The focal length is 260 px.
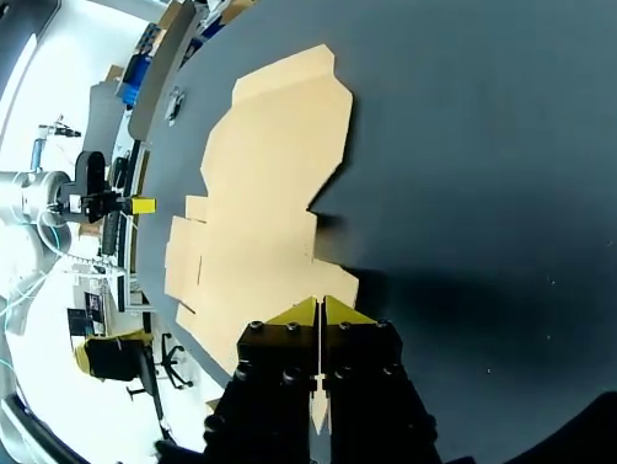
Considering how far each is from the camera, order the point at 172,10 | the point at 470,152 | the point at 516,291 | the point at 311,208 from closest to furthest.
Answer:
1. the point at 516,291
2. the point at 470,152
3. the point at 311,208
4. the point at 172,10

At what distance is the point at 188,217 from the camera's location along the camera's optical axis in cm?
37.5

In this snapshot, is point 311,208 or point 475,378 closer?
point 475,378

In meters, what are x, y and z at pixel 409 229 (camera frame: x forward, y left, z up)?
(0.165, -0.068, 0.001)

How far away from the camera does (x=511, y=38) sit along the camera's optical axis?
10.7cm

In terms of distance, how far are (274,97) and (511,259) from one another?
287 millimetres

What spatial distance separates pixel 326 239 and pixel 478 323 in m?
0.13

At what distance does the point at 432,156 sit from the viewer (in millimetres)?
157

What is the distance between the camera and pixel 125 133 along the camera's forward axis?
6.143ft

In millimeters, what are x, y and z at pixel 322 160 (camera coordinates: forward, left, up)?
(218, -12, 61)

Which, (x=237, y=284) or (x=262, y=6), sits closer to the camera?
(x=237, y=284)

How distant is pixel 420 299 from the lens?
156mm

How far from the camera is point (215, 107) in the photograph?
38.5cm

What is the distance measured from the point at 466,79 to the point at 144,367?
2.76m

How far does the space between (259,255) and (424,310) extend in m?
0.17

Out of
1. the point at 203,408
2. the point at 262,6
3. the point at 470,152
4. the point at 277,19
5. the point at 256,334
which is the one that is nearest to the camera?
the point at 256,334

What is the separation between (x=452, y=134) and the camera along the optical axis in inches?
5.77

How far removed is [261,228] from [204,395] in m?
2.40

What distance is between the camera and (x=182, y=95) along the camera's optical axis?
21.30 inches

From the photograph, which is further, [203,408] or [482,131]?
[203,408]

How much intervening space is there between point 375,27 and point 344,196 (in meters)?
0.17

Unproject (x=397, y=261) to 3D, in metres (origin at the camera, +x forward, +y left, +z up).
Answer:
(0.169, -0.061, -0.021)

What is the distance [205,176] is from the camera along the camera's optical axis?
36.5 centimetres
